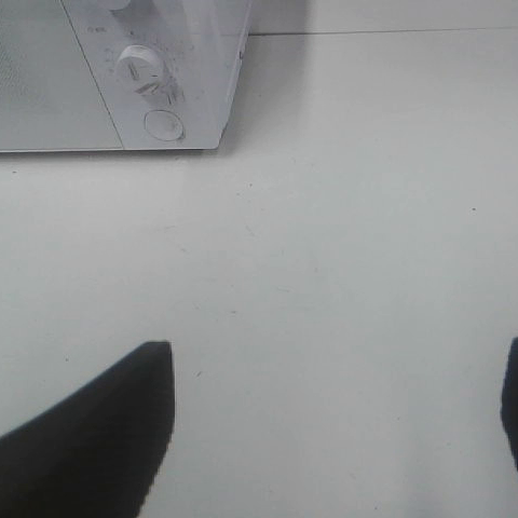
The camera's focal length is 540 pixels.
Q: Are my jaws positioned on the right of the microwave near <95, 75>? Return a boolean.
A: true
Q: If the round button near <162, 124> had to go to where the microwave near <95, 75> is, what would the move be in the camera's left/right, up/down and forward/back directions? Answer in centimeters.
A: 4.4 centimetres left, 3.4 centimetres up, 3.8 centimetres back
